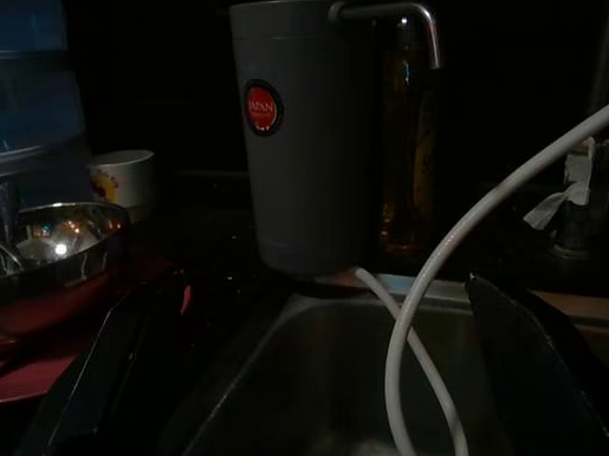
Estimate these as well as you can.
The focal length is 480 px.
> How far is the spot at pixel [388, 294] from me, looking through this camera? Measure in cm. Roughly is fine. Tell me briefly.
44 centimetres.
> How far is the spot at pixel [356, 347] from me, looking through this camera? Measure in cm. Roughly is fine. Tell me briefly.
46 centimetres.
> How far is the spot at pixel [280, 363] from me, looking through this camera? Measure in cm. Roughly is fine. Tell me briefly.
42 centimetres.
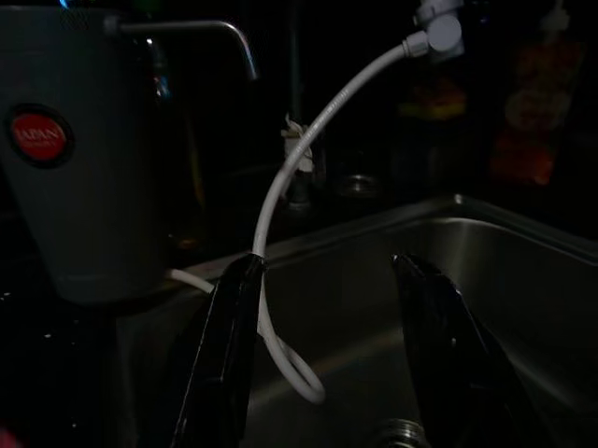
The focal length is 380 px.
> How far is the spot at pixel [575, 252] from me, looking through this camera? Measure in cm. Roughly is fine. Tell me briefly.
46 centimetres.
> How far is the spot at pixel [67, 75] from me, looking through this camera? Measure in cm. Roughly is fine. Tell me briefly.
26 centimetres.
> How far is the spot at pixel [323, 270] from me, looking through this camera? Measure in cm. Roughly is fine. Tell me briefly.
47 centimetres.
